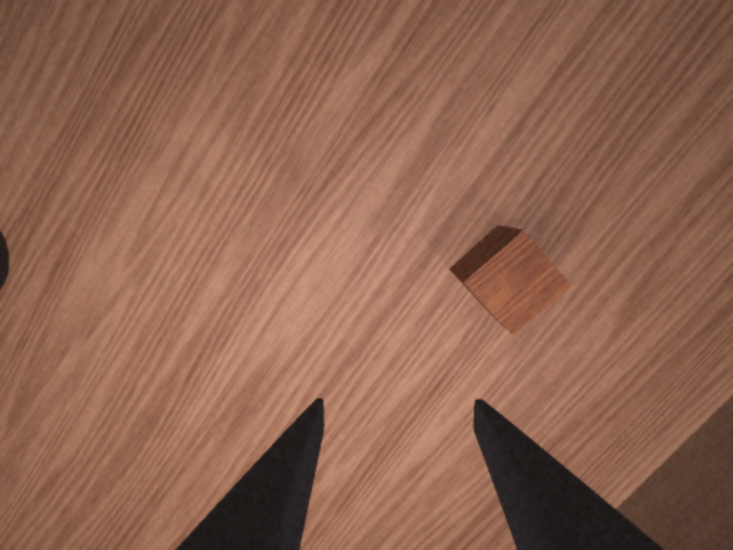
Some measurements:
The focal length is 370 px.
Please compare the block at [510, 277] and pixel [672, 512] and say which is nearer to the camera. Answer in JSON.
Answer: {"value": "block at [510, 277]"}
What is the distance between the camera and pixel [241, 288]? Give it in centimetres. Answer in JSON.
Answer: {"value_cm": 29.5}
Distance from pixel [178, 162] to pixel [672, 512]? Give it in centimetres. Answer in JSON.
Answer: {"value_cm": 168.6}
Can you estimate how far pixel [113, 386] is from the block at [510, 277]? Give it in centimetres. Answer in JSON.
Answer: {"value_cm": 32.9}
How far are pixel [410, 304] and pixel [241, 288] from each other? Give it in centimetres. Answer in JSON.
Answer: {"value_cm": 13.5}
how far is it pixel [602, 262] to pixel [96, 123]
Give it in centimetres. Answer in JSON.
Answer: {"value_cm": 39.4}
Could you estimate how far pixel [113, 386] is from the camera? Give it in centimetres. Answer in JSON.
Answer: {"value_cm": 31.4}
